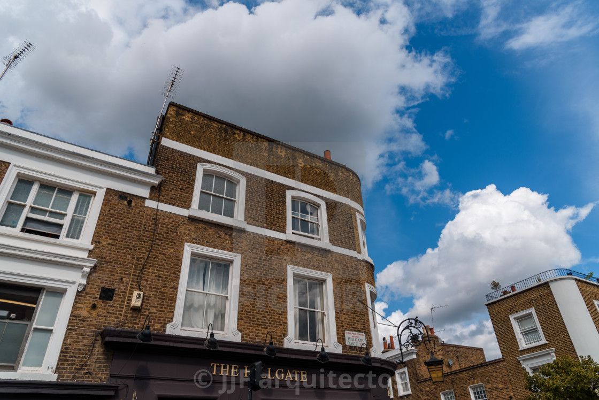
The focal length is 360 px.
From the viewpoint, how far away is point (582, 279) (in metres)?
19.2

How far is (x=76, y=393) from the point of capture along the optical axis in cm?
698

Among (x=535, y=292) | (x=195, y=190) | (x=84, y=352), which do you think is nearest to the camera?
(x=84, y=352)

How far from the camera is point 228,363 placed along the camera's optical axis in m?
8.88

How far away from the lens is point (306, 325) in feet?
35.7

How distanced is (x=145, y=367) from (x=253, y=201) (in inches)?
226

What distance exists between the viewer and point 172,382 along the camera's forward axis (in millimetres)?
8078

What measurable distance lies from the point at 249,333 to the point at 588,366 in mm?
13601

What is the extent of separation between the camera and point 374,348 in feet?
38.7

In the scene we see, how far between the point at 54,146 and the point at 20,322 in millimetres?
4280

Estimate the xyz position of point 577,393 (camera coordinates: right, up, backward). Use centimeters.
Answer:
(1040, -723, -1347)

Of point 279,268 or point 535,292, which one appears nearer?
point 279,268

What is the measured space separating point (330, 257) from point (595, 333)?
1475 centimetres

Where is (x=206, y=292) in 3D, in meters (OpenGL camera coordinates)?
(-2.52, -2.49, -9.72)

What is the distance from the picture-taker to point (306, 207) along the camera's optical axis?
13.4 m

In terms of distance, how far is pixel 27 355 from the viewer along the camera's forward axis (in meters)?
7.21

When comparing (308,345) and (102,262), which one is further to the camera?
(308,345)

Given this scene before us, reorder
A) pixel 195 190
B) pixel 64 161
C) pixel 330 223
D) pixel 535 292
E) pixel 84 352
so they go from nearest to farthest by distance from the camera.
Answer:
pixel 84 352 → pixel 64 161 → pixel 195 190 → pixel 330 223 → pixel 535 292

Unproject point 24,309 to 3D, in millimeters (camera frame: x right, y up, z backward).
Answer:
(-5804, -2318, -7602)

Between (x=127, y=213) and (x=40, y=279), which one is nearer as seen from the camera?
(x=40, y=279)

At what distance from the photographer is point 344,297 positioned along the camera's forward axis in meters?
12.0

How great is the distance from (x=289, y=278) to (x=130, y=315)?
14.9ft

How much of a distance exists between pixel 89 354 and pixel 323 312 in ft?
21.1
